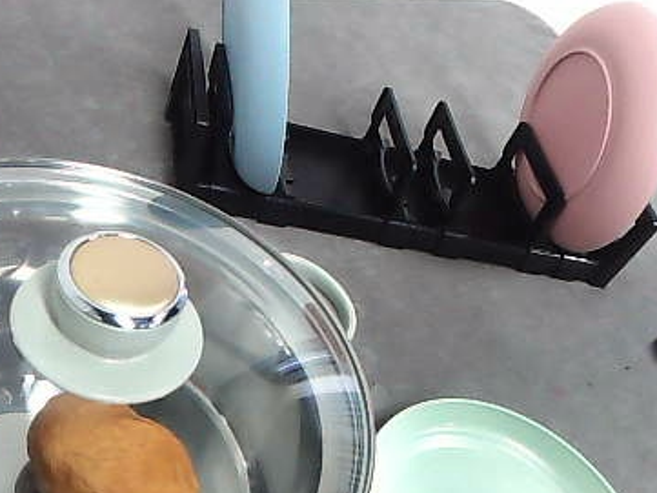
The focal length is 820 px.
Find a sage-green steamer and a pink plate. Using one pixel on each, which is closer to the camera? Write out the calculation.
Sage-green steamer: pixel (48, 453), depth ~ 35.4 cm
Pink plate: pixel (603, 122), depth ~ 63.5 cm
Comparison: 35.4 < 63.5
Closer: sage-green steamer
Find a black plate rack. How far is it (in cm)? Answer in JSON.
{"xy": [408, 197], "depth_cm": 70.7}
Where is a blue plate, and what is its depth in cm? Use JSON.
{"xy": [255, 33], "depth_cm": 51.3}
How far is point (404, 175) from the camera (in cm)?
66.4
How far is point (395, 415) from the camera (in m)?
0.574
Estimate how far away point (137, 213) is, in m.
0.407
